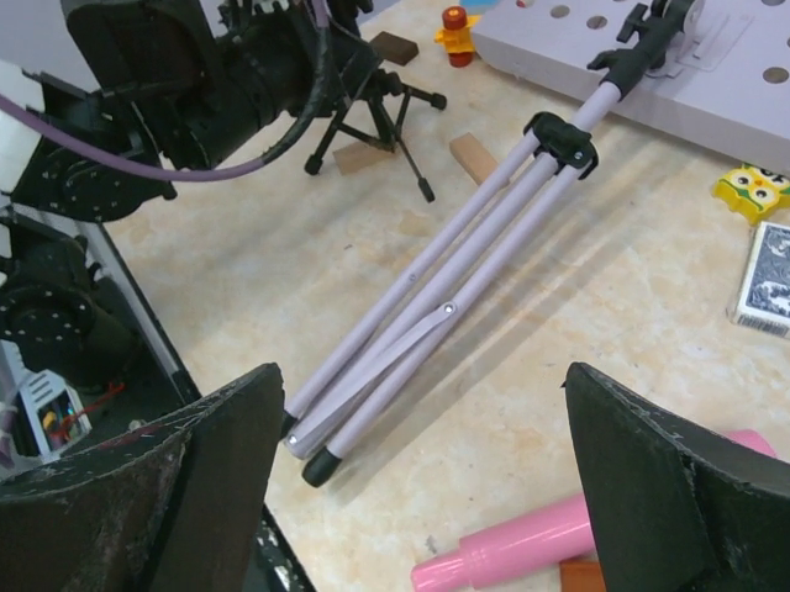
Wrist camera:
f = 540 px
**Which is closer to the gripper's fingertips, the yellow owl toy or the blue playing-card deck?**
the blue playing-card deck

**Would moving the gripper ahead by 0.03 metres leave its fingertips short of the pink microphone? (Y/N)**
N

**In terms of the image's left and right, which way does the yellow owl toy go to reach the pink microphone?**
left

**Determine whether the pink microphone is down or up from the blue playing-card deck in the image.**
down

